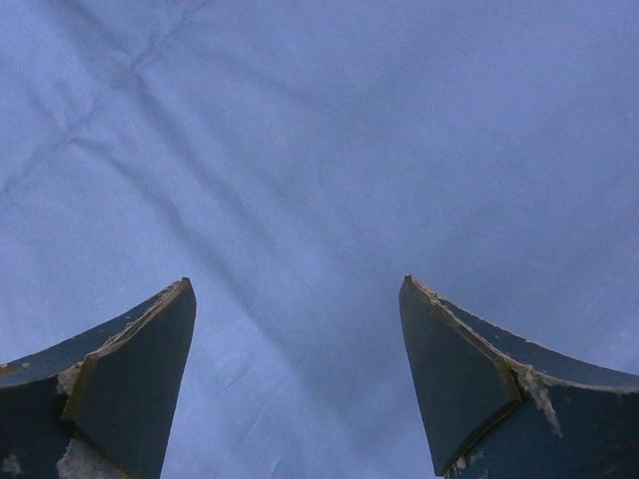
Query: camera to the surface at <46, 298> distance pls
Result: approx. 24 cm
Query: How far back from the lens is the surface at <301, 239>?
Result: approx. 25 cm
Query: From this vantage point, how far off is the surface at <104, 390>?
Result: approx. 8 cm
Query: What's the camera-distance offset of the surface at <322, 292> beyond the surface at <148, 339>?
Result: approx. 15 cm
